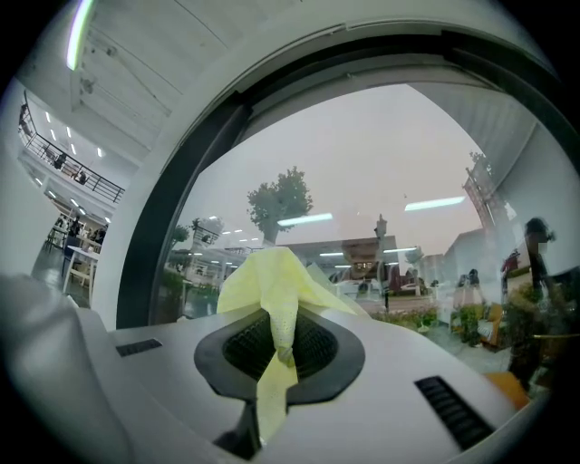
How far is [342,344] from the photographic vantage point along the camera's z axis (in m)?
0.068

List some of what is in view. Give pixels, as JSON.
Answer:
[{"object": "cloth", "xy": [273, 282]}]
